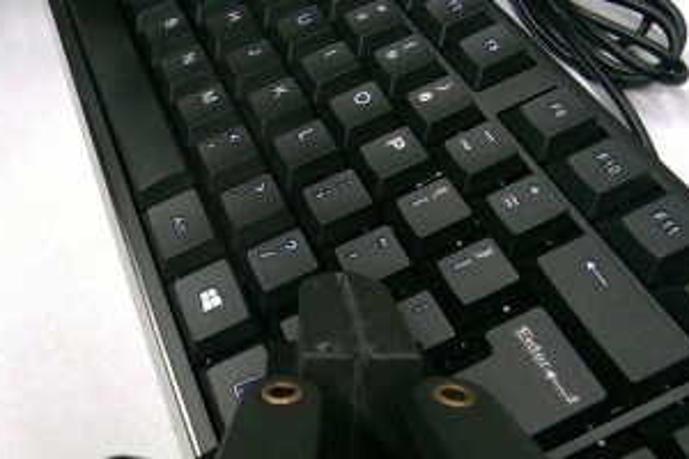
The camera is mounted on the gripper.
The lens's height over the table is 5 inches.
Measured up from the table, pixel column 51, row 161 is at 0 inches.
